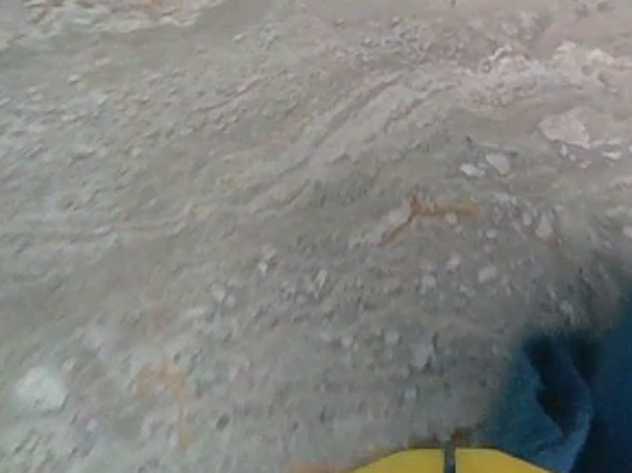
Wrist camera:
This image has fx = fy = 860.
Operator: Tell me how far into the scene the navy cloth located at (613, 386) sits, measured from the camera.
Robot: 170 millimeters
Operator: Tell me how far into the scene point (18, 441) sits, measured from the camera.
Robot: 199 millimeters
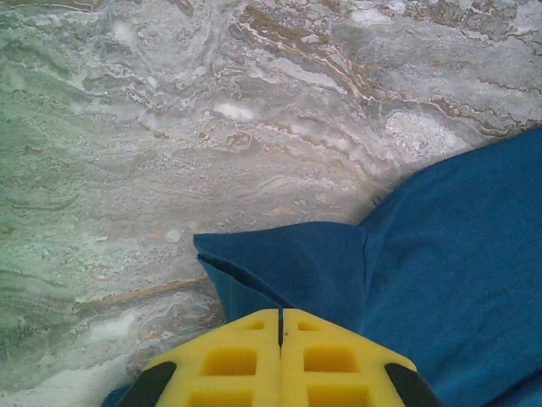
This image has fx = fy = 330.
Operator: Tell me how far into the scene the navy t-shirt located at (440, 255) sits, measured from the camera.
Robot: 289 millimeters
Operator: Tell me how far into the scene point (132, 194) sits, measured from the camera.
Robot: 262 millimeters
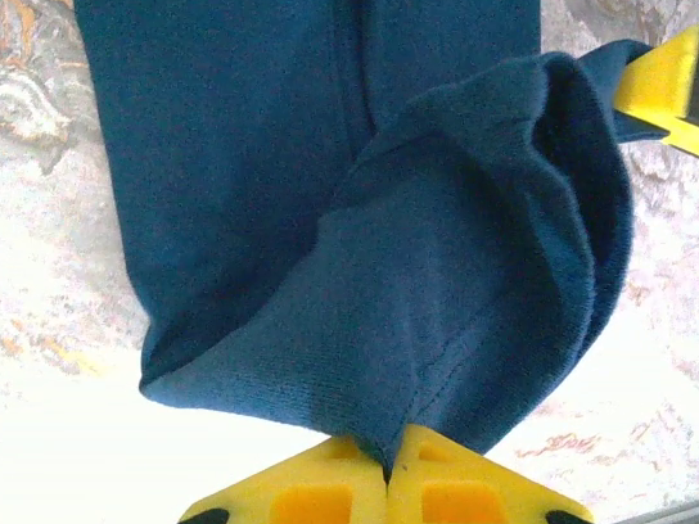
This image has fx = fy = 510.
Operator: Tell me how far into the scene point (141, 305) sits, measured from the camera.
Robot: 222 millimeters
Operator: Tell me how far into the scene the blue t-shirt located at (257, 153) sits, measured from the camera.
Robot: 219 millimeters
